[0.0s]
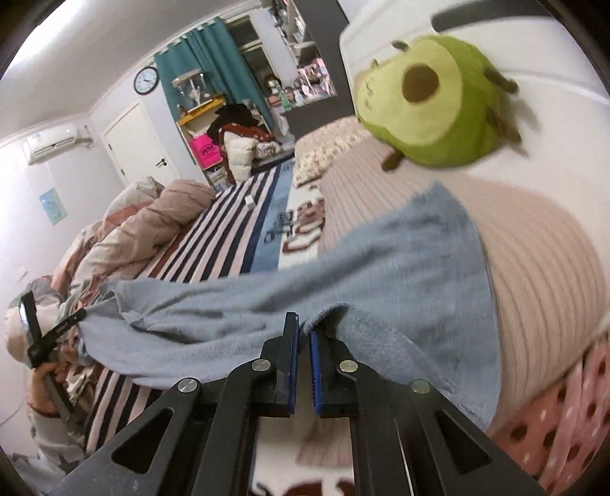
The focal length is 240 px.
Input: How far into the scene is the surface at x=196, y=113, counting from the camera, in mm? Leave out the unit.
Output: 2142
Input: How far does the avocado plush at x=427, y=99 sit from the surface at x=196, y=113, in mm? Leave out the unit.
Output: 2747
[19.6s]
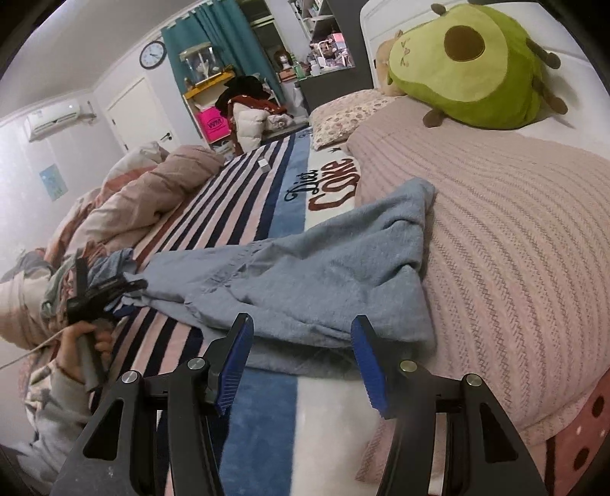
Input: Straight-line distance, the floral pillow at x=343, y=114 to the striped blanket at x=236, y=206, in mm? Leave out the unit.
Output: 460
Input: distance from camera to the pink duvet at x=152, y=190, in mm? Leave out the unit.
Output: 701
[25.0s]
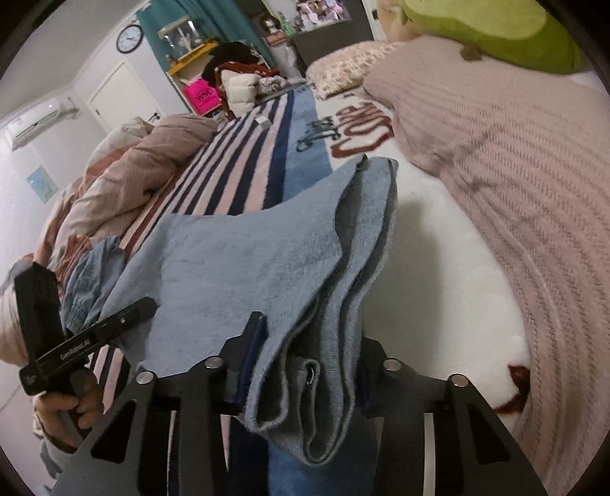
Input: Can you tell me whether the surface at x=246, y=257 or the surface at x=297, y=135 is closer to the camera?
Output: surface at x=246, y=257
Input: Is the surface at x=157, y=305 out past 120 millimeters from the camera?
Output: yes
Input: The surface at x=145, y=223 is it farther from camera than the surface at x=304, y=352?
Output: yes
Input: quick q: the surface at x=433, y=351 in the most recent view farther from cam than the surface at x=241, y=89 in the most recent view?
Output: no
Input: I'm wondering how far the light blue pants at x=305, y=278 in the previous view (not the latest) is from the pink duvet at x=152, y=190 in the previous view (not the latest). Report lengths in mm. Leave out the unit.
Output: 780
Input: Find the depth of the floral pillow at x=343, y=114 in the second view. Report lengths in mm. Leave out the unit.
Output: 650
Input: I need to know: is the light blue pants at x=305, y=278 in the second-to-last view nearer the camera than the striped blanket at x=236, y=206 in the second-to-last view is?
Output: yes
